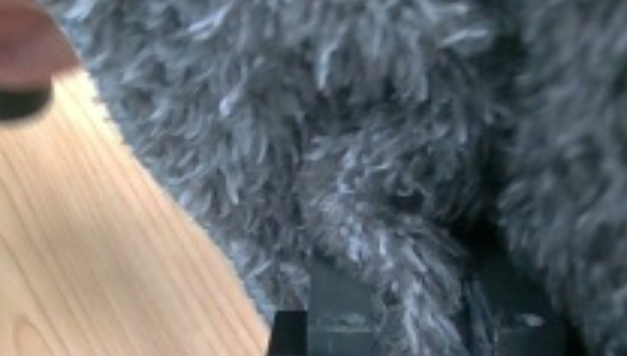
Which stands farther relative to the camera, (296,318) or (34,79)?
(34,79)

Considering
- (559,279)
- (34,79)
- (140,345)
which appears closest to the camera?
(559,279)

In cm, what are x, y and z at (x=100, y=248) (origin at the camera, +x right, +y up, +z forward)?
(-7.5, -2.5, 23.5)

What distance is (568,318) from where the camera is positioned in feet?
0.258

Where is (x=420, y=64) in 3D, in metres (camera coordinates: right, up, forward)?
(0.013, 0.014, 0.082)

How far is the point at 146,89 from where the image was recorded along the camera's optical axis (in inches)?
3.49

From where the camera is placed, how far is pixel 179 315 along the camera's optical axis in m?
0.219

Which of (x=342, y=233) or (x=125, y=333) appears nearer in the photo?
(x=342, y=233)

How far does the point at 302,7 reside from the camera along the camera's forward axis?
8.3cm

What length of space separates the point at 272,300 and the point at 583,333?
0.045 meters

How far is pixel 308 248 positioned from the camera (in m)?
0.093

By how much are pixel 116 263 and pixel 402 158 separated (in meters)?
0.168

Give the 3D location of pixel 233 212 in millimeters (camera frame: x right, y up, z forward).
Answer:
(-11, -5, 94)

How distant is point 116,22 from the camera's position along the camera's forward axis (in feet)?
0.278

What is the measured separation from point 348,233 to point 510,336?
25mm

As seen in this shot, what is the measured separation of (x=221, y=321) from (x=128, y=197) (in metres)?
0.063

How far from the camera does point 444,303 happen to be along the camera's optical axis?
0.082 m

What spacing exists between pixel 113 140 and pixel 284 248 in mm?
182

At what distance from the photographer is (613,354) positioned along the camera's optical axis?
73 millimetres

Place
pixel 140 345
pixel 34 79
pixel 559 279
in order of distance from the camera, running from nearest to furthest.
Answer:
pixel 559 279, pixel 34 79, pixel 140 345

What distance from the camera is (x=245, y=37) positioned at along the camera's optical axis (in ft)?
0.273

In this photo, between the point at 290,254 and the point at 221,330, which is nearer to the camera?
the point at 290,254
